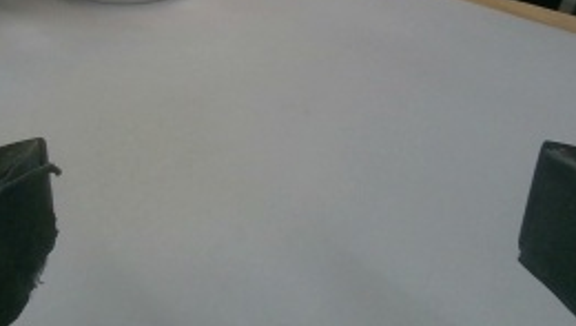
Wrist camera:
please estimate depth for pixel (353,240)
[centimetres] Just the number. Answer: 21
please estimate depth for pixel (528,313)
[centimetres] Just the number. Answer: 19
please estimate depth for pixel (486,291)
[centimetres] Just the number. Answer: 20
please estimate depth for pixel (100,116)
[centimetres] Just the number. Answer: 26
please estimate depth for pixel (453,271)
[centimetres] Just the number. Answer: 20
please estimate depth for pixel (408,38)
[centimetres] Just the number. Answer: 37
